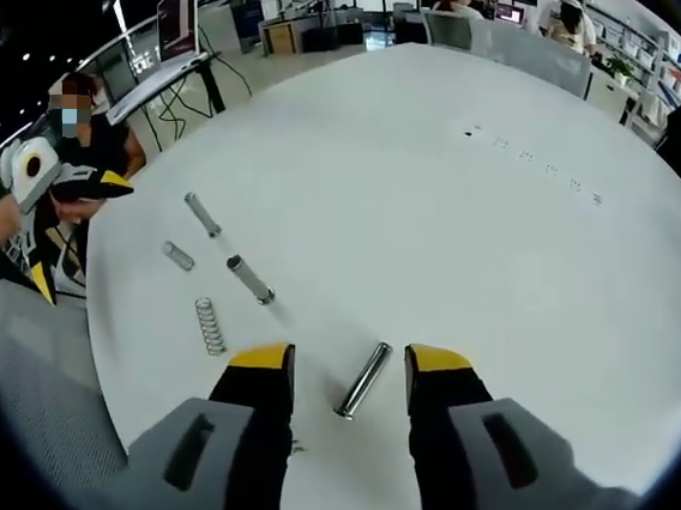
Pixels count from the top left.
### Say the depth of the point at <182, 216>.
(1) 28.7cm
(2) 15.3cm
1

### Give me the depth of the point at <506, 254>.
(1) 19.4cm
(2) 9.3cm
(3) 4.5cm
1

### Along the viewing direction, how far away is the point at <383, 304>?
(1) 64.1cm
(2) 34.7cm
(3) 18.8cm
3

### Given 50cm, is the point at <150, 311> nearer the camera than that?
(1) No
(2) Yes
2

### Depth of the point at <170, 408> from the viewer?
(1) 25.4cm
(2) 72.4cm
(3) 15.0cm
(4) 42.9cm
3

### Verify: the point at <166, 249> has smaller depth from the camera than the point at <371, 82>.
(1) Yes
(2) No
1

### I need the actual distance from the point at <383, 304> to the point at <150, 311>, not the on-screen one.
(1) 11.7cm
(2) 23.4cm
2

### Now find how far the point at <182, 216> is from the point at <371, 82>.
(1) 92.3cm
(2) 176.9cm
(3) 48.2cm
3

